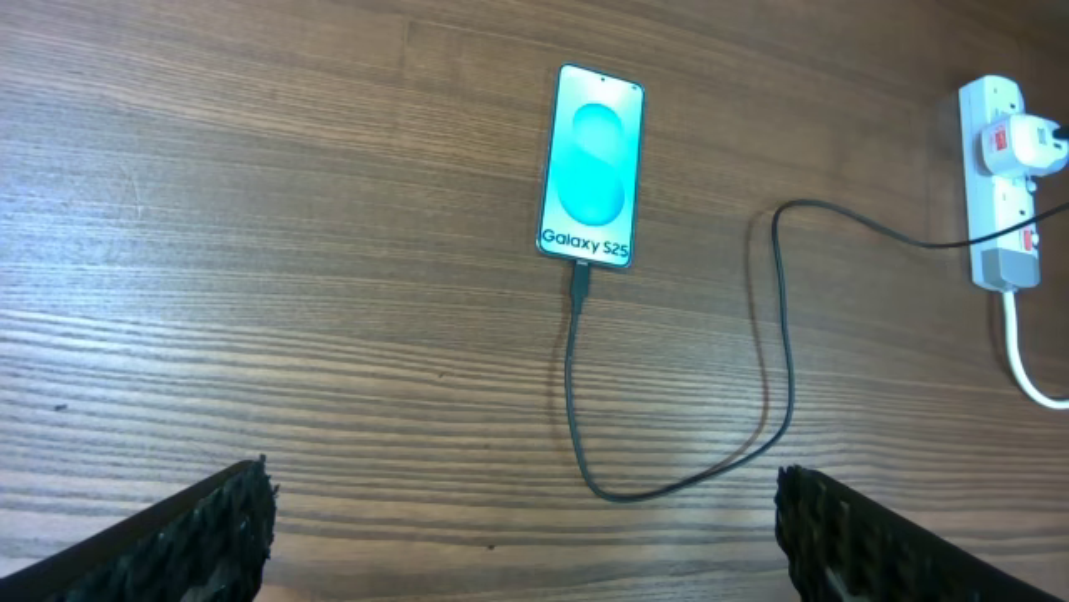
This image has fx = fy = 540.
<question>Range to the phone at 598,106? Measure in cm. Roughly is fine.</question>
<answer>Estimated at 40 centimetres.</answer>
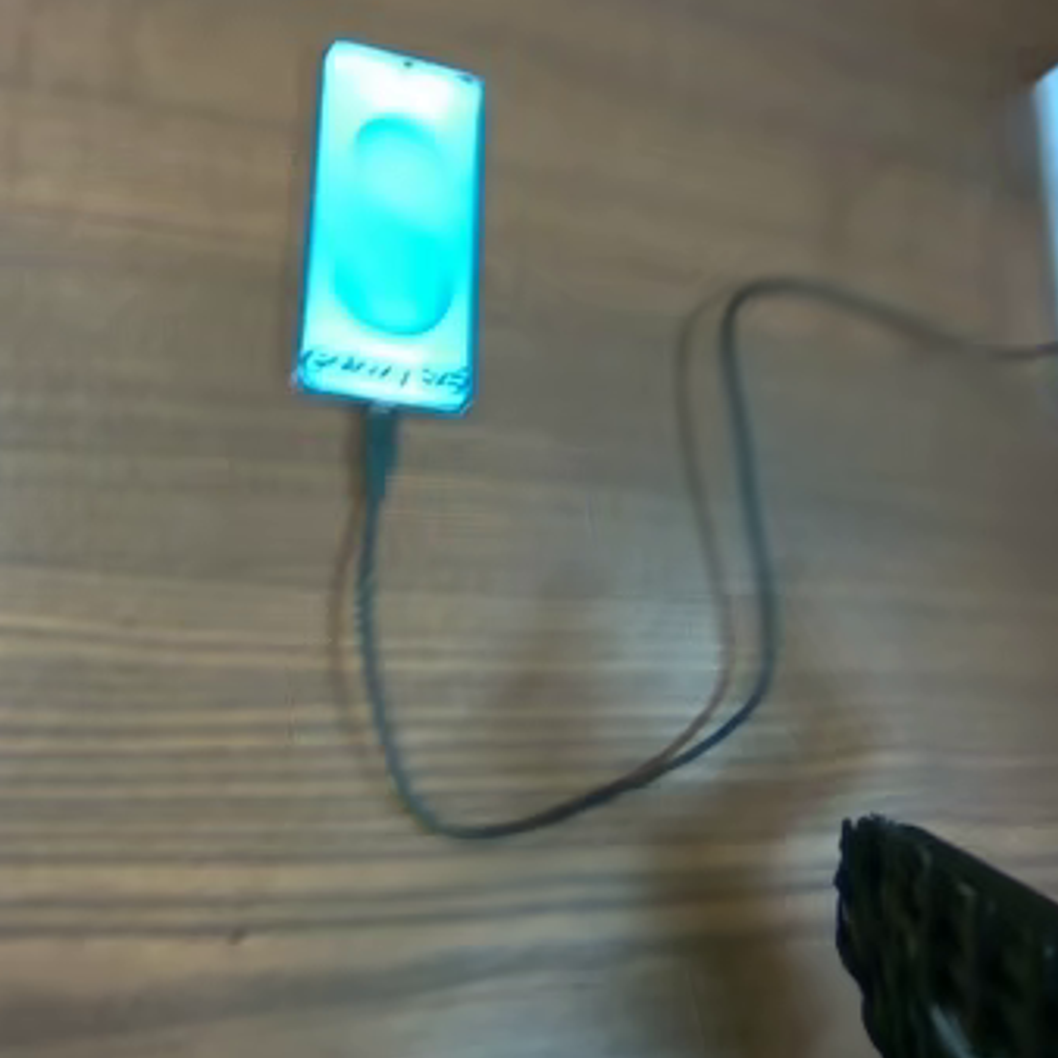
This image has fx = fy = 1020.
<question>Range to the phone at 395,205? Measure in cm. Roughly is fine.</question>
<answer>Estimated at 40 centimetres.</answer>
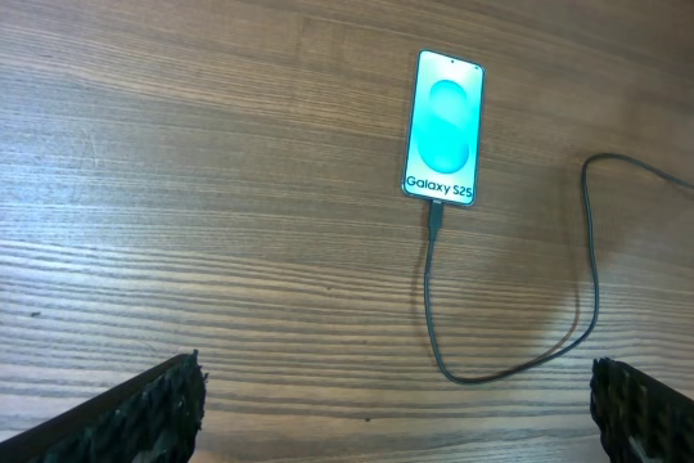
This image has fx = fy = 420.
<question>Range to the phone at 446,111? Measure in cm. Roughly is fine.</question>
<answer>Estimated at 39 centimetres.</answer>
